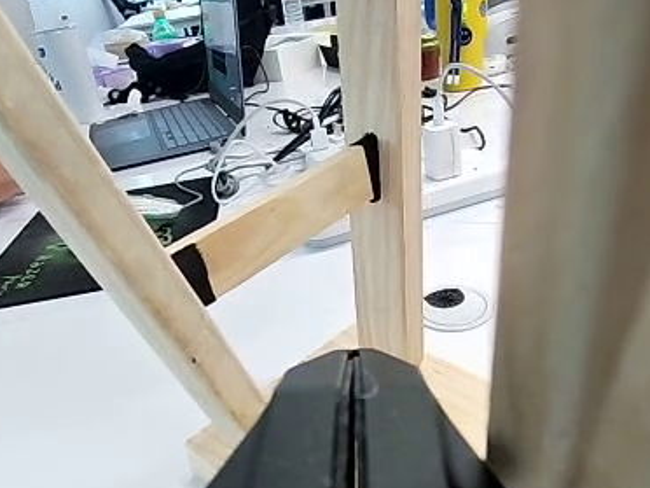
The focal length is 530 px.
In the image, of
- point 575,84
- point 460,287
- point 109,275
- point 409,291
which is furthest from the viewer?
point 460,287

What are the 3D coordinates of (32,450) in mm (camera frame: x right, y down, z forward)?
(-181, 127, 320)

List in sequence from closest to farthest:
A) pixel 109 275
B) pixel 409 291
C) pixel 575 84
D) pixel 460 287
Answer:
pixel 575 84, pixel 109 275, pixel 409 291, pixel 460 287

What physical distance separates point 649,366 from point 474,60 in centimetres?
94.2

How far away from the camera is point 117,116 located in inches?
44.88

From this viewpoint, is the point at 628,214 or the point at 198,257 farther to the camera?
the point at 198,257

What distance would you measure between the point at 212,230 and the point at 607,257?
0.15 meters

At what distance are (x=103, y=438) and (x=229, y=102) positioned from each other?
0.73 meters

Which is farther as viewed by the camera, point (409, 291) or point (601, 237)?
point (409, 291)

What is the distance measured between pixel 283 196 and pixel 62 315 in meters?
0.35

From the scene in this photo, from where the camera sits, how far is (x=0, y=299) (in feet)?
1.69

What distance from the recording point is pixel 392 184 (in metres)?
0.22

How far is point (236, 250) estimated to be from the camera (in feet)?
0.64

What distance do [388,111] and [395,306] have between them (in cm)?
8.5

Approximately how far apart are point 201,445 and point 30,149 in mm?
180

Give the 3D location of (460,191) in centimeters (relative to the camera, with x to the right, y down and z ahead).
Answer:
(13.4, -5.0, 53.2)

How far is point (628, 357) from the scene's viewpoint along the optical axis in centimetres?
6.4

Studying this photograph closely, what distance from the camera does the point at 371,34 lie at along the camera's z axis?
198 millimetres

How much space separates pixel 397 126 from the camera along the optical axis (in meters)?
0.21

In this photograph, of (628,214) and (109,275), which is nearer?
(628,214)

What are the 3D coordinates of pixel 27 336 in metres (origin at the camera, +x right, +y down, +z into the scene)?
(-0.247, 0.078, 0.444)

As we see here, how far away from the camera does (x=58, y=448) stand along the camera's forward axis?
317mm

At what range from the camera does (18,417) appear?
351 millimetres
